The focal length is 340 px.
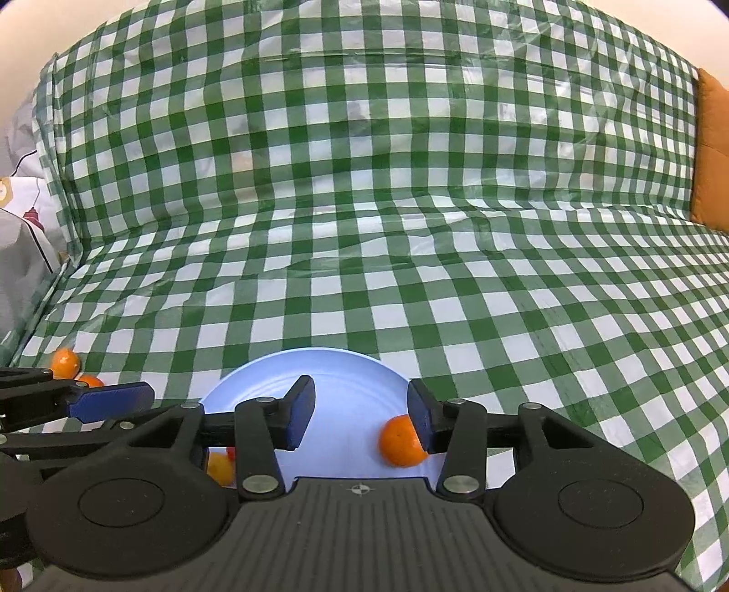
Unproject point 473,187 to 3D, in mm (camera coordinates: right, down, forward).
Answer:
(188, -198, 532)

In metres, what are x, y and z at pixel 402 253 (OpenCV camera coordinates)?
(0.050, -0.063, 0.420)

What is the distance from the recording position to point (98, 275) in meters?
0.421

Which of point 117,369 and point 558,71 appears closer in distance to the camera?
point 117,369

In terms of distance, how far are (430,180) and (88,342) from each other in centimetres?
55.4

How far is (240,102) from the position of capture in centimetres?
42.0

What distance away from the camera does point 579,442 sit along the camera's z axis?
0.217 feet

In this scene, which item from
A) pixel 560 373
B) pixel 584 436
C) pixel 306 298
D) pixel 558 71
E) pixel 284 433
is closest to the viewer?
pixel 584 436

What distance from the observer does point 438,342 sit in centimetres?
32.3

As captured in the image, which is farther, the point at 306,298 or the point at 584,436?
the point at 306,298

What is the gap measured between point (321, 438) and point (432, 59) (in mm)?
532

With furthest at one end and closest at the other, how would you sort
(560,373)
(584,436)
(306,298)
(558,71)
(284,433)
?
1. (558,71)
2. (306,298)
3. (560,373)
4. (284,433)
5. (584,436)

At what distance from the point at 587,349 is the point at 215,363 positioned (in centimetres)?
38.2

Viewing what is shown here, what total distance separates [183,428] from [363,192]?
0.502 meters

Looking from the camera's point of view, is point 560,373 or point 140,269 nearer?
point 560,373

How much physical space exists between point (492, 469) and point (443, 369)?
0.108m

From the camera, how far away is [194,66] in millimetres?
383

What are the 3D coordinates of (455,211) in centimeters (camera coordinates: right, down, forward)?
(14.0, -13.9, 48.2)

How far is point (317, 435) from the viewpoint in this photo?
9.85 inches

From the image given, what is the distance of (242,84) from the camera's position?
40.4 cm

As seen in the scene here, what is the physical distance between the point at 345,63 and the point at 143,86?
0.329m

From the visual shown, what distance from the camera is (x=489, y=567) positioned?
0.036 metres

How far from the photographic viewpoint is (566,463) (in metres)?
0.057
